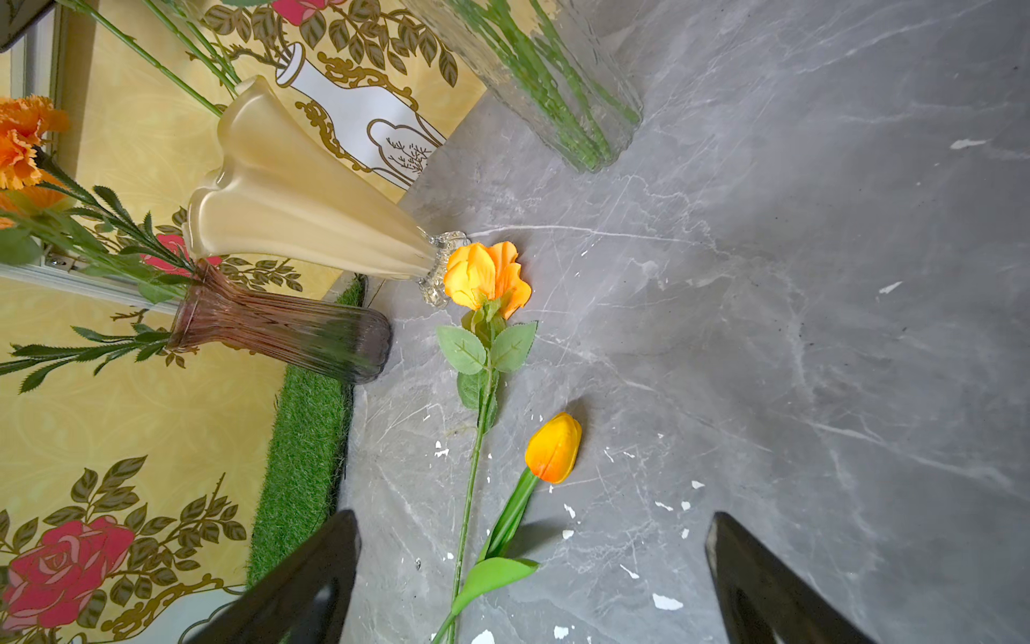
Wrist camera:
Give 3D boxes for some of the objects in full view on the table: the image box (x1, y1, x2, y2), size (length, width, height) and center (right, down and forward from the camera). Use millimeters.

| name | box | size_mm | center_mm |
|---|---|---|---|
| yellow tulip | [526, 412, 582, 485] | [42, 24, 29] | [32, 82, 248] |

